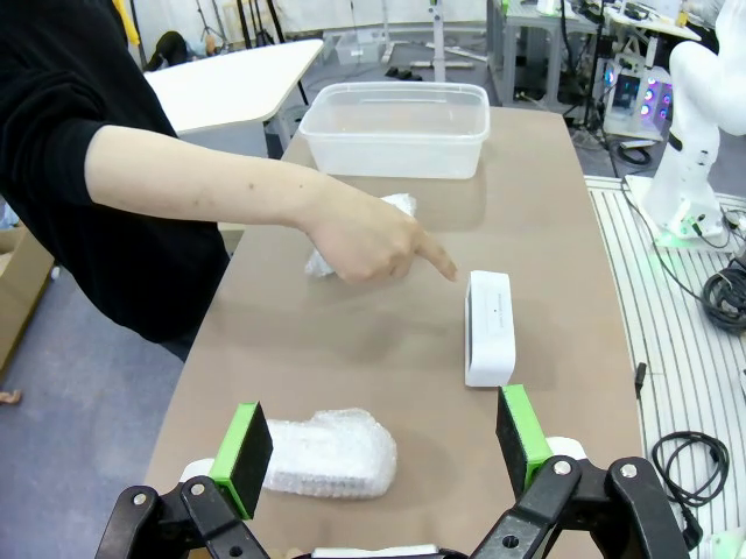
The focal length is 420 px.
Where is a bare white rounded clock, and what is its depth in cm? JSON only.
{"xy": [490, 327], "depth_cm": 45.6}
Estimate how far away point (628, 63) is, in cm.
199.7
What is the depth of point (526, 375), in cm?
49.0
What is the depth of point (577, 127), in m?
2.290
